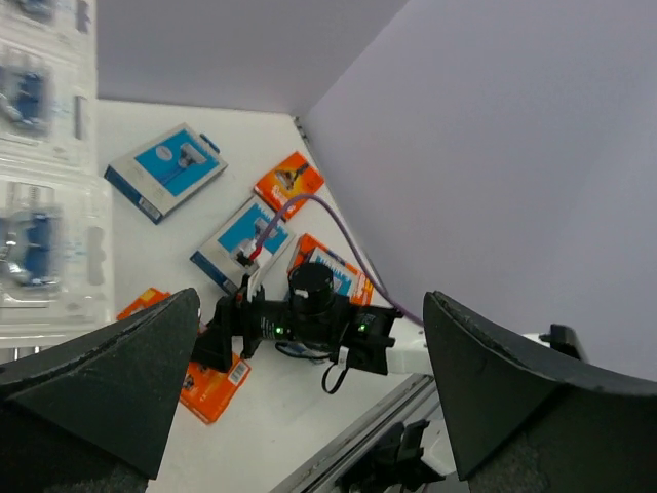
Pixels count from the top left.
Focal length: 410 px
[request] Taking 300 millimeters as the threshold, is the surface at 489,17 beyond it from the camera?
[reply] Yes.
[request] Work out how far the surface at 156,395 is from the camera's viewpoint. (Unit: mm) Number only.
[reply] 112
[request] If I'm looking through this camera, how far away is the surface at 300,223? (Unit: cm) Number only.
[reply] 88.8
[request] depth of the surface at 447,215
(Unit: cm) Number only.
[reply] 88.8
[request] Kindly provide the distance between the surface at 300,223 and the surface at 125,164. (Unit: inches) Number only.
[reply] 14.6
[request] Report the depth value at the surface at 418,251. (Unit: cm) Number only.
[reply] 95.3
